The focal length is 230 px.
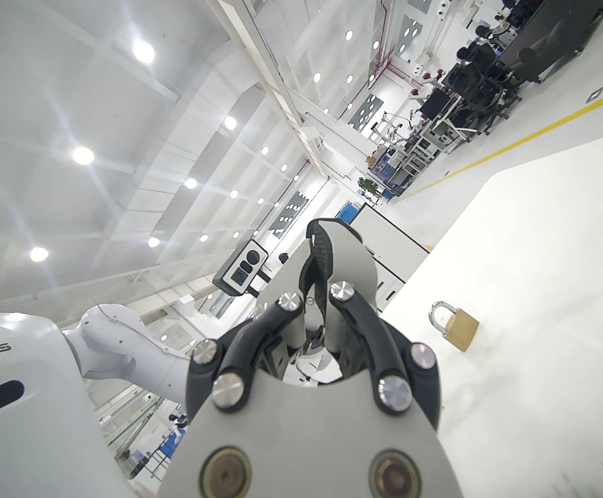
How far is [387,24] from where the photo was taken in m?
5.322

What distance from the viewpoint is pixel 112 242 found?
10.722 feet

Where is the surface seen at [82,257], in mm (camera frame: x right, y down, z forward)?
(-3186, 301, 2981)

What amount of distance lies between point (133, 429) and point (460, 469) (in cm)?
652.4

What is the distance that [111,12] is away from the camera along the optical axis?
5.591 ft

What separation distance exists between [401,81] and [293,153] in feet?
11.377

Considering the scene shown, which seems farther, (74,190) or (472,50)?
(472,50)

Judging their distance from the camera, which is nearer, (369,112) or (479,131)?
(479,131)

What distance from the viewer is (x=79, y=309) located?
10.983 ft

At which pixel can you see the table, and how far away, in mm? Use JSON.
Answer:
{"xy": [517, 236], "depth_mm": 322}

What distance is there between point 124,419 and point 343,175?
294.79 inches

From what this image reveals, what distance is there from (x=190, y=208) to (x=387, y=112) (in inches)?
218.40

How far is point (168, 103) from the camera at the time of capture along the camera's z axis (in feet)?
8.990

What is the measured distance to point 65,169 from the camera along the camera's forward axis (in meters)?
2.248

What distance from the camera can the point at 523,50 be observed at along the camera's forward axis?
2436 millimetres

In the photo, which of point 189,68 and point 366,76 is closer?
point 189,68

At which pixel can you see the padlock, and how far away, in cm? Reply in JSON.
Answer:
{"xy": [455, 326], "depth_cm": 28.0}

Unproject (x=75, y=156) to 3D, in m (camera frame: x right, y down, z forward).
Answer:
(-2.525, -0.881, 2.253)

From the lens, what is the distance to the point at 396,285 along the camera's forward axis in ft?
7.224
